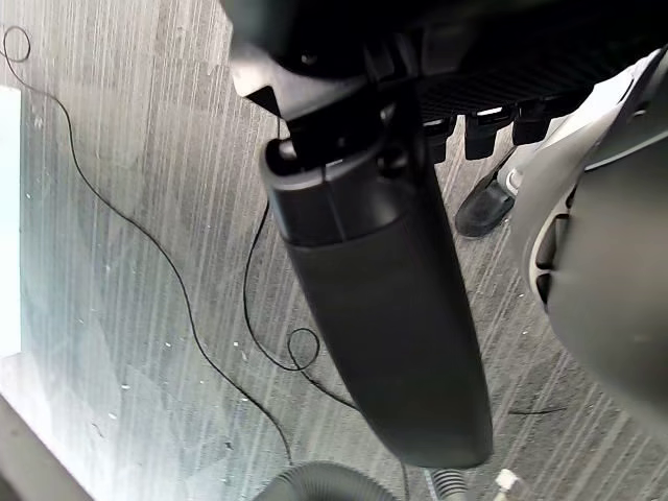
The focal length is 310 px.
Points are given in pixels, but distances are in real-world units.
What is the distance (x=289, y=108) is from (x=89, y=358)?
1346mm

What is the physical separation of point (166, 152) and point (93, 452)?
1123 millimetres

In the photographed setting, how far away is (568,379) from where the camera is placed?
0.604 meters

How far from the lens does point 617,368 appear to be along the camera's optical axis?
8.6 cm

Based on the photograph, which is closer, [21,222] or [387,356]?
[387,356]

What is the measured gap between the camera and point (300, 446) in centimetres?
82.7

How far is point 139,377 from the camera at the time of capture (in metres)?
0.986

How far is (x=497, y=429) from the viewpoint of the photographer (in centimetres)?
64.5

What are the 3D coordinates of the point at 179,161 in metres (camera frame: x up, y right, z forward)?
(0.234, -0.405, 0.785)

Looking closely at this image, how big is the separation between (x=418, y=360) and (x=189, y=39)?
915mm

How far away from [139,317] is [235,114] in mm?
663

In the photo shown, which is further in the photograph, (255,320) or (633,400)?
(255,320)

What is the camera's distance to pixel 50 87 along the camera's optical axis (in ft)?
2.897

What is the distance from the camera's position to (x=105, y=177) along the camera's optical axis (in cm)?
86.6

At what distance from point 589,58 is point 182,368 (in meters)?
1.070

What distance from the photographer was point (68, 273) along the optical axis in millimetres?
998

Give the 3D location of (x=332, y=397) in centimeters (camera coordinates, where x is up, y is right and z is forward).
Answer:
(-34.5, -2.1, 76.4)

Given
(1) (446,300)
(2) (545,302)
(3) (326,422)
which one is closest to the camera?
(1) (446,300)

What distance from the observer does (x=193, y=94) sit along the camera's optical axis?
2.419 ft

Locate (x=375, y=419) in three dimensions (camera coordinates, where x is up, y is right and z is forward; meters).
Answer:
(-0.037, 0.008, 0.071)

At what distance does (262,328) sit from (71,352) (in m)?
0.784

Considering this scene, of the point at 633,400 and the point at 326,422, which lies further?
the point at 326,422

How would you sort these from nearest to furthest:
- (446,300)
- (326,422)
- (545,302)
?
(446,300), (545,302), (326,422)
